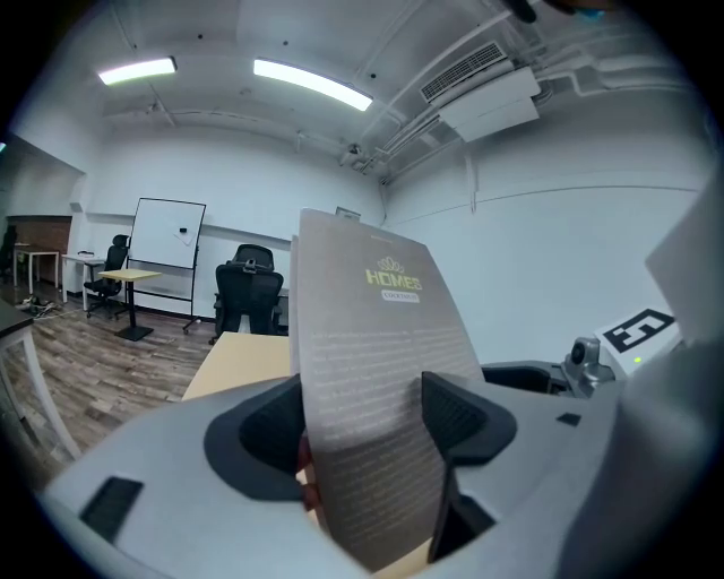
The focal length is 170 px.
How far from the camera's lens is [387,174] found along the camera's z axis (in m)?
2.714

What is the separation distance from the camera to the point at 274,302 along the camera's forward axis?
1299 mm

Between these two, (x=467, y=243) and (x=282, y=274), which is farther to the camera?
(x=282, y=274)

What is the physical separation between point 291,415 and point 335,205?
9.750 feet

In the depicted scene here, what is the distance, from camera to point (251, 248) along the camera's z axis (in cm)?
116.8

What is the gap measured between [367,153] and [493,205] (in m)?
2.061

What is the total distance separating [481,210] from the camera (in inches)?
56.16

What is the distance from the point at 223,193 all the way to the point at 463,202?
3.140m

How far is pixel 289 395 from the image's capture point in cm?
6.7

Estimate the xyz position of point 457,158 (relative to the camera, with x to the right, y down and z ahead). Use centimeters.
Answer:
(120.5, -167.3, 166.1)

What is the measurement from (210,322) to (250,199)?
1964 millimetres

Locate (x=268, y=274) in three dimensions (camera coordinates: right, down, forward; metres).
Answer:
(-0.703, -0.126, 1.184)

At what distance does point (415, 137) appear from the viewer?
1733mm

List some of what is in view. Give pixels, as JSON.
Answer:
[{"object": "grey book", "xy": [373, 374]}]

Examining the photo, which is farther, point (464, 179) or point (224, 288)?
point (464, 179)

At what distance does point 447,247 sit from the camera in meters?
1.779

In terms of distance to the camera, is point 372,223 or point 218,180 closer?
point 218,180

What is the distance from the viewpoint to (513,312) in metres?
1.118
